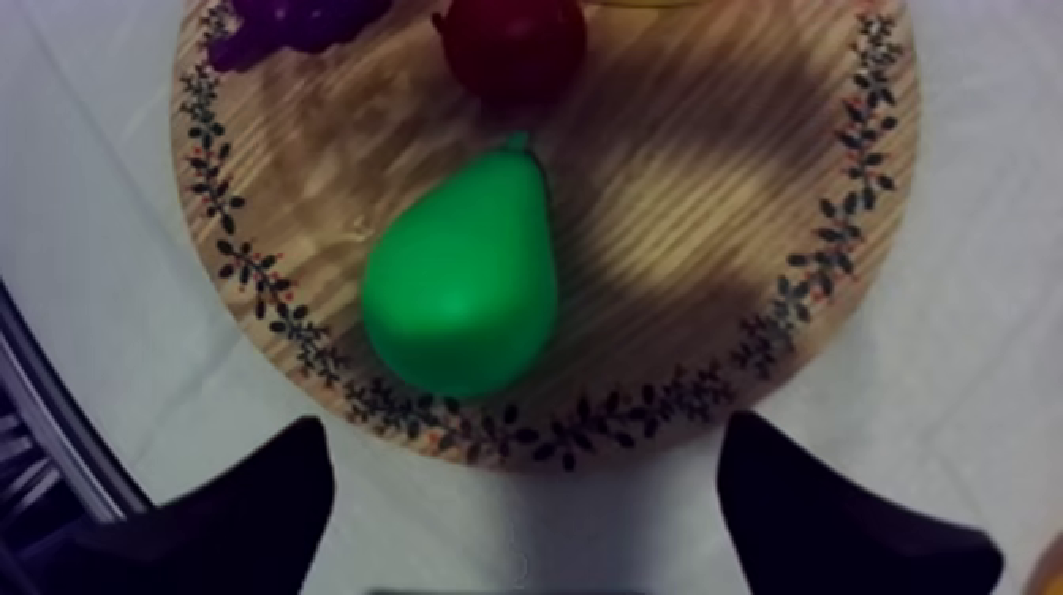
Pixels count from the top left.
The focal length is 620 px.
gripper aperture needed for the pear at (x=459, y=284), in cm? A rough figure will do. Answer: 6 cm
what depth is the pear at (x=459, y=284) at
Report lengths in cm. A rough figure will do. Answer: 18 cm
